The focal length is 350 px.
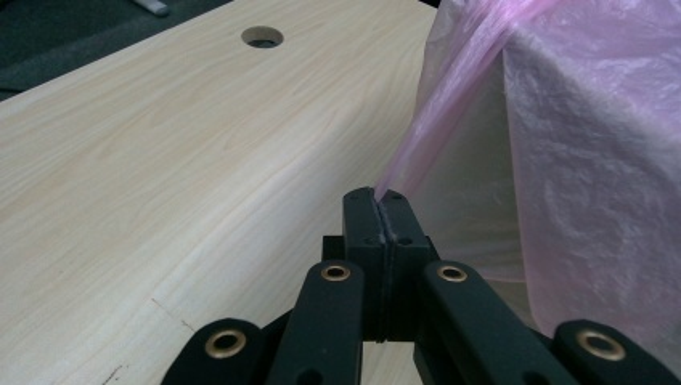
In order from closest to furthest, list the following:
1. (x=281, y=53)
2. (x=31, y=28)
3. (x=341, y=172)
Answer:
(x=341, y=172) → (x=281, y=53) → (x=31, y=28)

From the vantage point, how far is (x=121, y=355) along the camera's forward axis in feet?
0.662

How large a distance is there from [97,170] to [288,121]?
0.539 feet

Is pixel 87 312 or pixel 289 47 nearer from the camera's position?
pixel 87 312

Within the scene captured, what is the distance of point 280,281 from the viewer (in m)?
0.242

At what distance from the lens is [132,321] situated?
21.3 centimetres

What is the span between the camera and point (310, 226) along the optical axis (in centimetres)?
27.1

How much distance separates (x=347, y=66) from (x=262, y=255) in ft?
0.834

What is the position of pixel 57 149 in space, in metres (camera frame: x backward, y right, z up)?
(-0.281, -0.231, 0.035)

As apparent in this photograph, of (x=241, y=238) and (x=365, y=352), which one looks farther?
(x=241, y=238)

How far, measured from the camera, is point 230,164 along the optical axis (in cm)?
29.7

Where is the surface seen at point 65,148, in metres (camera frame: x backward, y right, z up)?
(-0.283, -0.226, 0.036)

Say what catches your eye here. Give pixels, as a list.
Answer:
- film [561, 161]

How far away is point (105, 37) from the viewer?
1466mm

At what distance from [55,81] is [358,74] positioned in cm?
30.1

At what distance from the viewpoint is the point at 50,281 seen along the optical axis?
0.221 m

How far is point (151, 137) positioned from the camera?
11.89 inches

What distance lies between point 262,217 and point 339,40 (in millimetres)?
273
